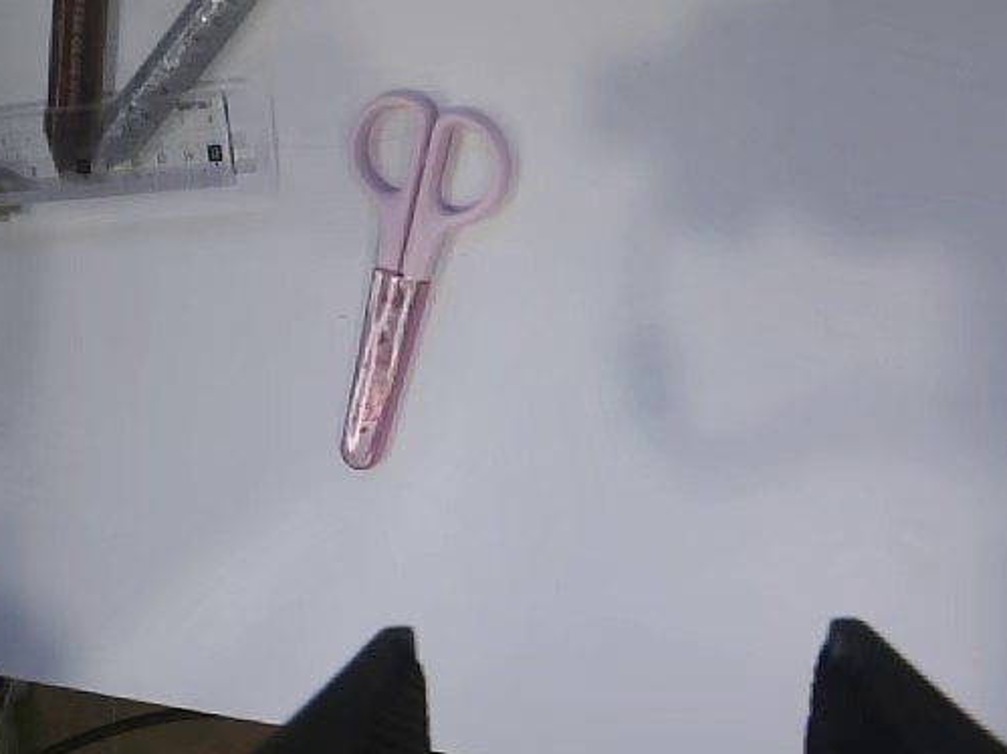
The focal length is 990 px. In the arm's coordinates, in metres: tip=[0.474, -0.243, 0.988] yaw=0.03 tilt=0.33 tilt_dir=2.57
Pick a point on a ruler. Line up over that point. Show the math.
Ruler: pixel (210, 144)
Spot straight below the gripper: (770, 382)
Error right in the image ≈ -0.180 m
Error up in the image ≈ 0.069 m
Image right, in the arm's axes = (cos(yaw), sin(yaw)) = (cos(0.03), sin(0.03)) = (1.000, 0.030)
Image up, in the arm's axes = (-sin(yaw), cos(yaw)) = (-0.030, 1.000)
Move = error right × image right + error up × image up = -0.180 × (1.000, 0.030) + 0.069 × (-0.030, 1.000) = (-0.182, 0.064) m
New position = tip + move = (0.474, -0.243) + (-0.182, 0.064) = (0.292, -0.179) m
Length of the move = √((-0.182)² + 0.064²) = 0.193 m
Lined up already (within 0.02 m)? 0.193 ≥ 0.02, so no
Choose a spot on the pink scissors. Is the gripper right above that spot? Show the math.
Pink scissors: pixel (418, 218)
Spot straight below the gripper: (770, 382)
Error right in the image ≈ -0.114 m
Error up in the image ≈ 0.047 m
Image right, in the arm's axes = (cos(yaw), sin(yaw)) = (cos(0.03), sin(0.03)) = (1.000, 0.030)
Image up, in the arm's axes = (-sin(yaw), cos(yaw)) = (-0.030, 1.000)
Move = error right × image right + error up × image up = -0.114 × (1.000, 0.030) + 0.047 × (-0.030, 1.000) = (-0.115, 0.044) m
New position = tip + move = (0.474, -0.243) + (-0.115, 0.044) = (0.359, -0.199) m
Length of the move = √((-0.115)² + 0.044²) = 0.123 m
Lined up (within 0.02 m)? 0.123 ≥ 0.02, so no
